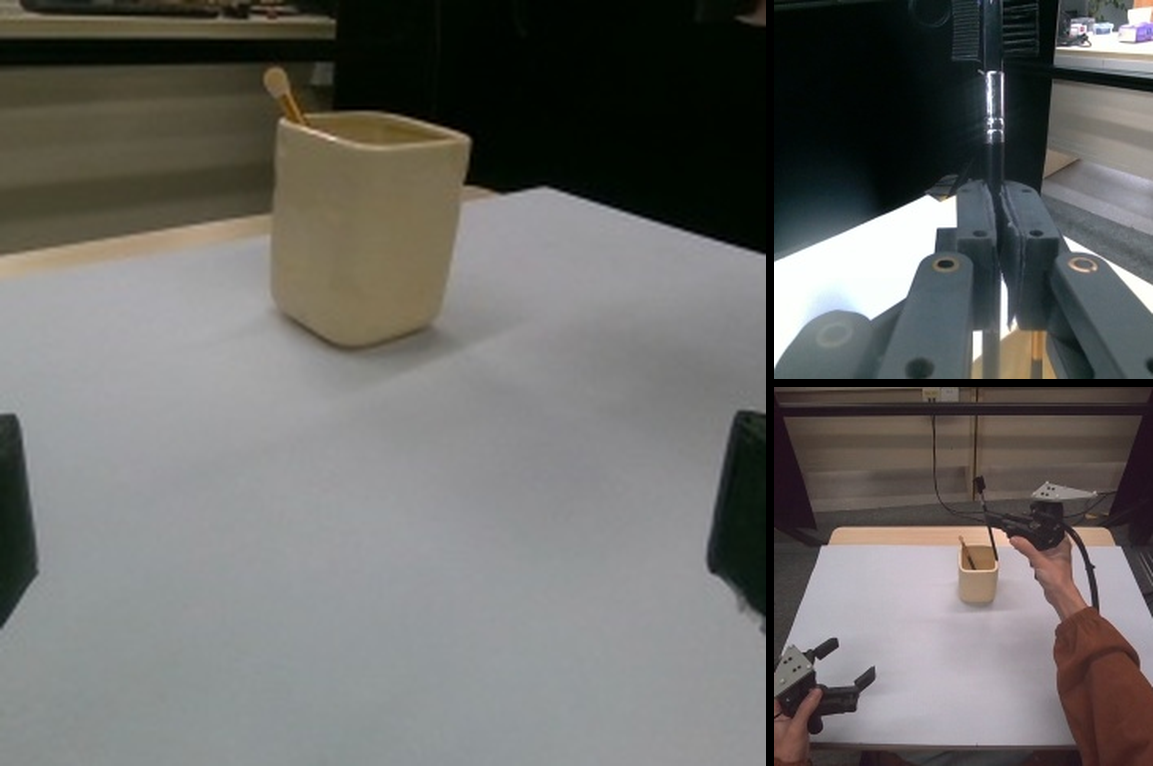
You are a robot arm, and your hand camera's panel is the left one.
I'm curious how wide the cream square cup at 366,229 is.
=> ~0.095 m
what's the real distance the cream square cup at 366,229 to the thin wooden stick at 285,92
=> ~0.088 m
